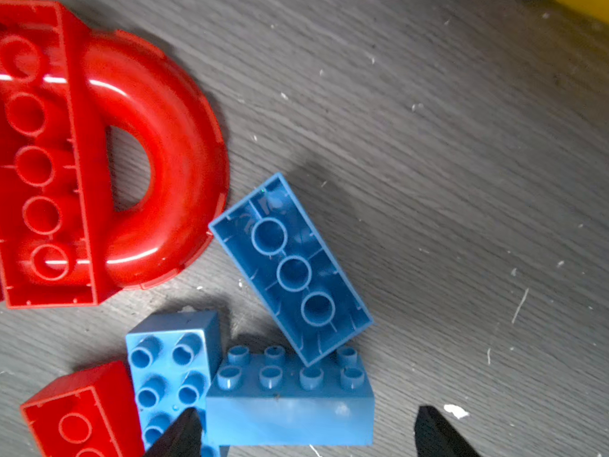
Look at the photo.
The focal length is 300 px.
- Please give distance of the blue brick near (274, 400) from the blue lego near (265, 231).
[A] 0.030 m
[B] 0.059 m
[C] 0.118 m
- B
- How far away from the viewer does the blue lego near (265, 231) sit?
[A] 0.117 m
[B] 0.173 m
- A
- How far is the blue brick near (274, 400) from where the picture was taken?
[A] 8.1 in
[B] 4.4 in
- B
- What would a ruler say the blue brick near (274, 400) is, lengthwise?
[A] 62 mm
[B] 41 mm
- A
